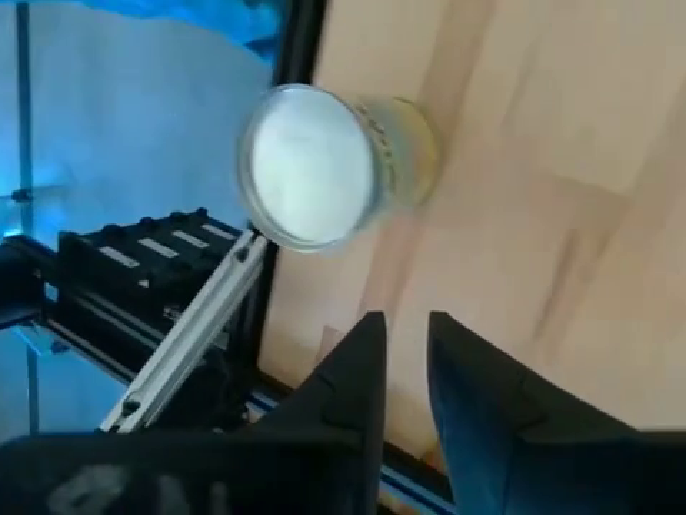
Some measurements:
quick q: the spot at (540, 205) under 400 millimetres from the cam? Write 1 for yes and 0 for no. 1
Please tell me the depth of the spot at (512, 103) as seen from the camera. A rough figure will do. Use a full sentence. The camera is separated from the spot at (512, 103) by 230 millimetres.
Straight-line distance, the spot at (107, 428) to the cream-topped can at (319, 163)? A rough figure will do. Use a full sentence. The 3D distance between the spot at (107, 428) and the cream-topped can at (319, 163) comes to 216 millimetres.
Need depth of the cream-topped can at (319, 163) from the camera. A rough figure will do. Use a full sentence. The estimated depth of the cream-topped can at (319, 163) from the camera is 183 millimetres.
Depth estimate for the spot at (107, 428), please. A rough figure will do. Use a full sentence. The camera sees the spot at (107, 428) at a depth of 283 millimetres.
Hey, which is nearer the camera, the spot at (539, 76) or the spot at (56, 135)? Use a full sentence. Comparing the spot at (539, 76) and the spot at (56, 135), the smaller distance from the camera belongs to the spot at (539, 76).
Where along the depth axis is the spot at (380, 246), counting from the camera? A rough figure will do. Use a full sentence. Looking through the camera, the spot at (380, 246) is about 289 millimetres away.
